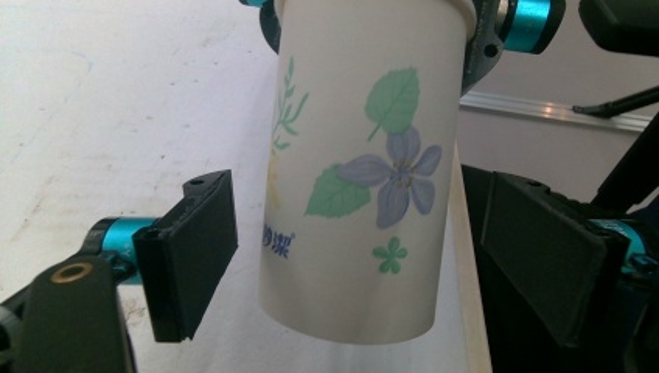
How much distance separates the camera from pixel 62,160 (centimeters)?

around 23.5 centimeters

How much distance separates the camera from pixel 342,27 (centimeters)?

around 7.7 centimeters

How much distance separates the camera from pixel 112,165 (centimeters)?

around 23.3 centimeters

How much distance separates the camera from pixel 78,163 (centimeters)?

around 23.3 centimeters

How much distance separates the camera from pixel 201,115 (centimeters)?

around 26.3 centimeters

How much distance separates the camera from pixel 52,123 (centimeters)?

around 25.6 centimeters

